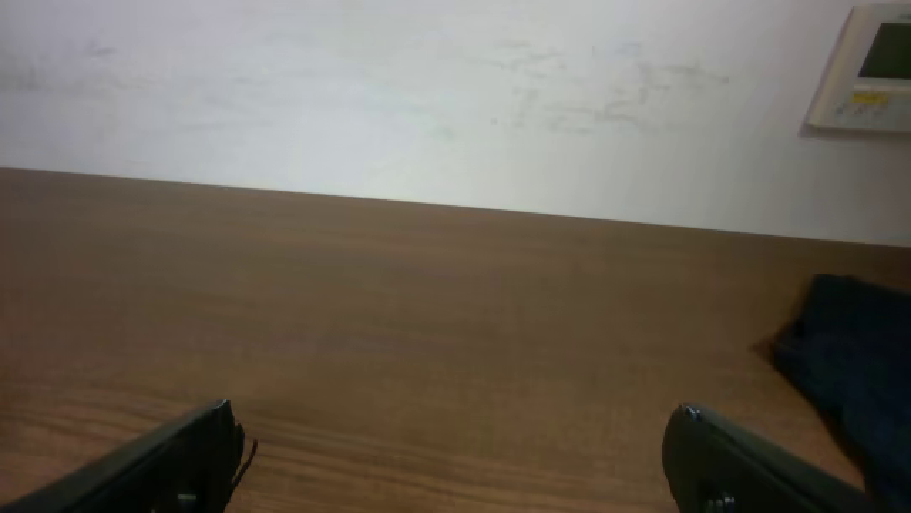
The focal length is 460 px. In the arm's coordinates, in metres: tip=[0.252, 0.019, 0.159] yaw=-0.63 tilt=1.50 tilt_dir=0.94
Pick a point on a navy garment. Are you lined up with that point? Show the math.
Navy garment: at (843, 349)
Where the gripper would land, going straight down: below the picture
Gap right in the picture ≈ 0.312 m
Gap up in the picture ≈ 0.216 m
Picture right, in the arm's axes = (cos(yaw), sin(yaw)) = (cos(-0.63), sin(-0.63)) = (0.808, -0.589)
Picture up, in the arm's axes = (-sin(yaw), cos(yaw)) = (0.589, 0.808)
Move = gap right × picture right + gap up × picture up = 0.312 × (0.808, -0.589) + 0.216 × (0.589, 0.808) = (0.379, -0.009) m
Goal = tip + move = (0.252, 0.019) + (0.379, -0.009) = (0.631, 0.010) m
Distance to move = √(0.379² + (-0.009)²) = 0.379 m
Lined up (within 0.02 m)? 0.379 ≥ 0.02, so no
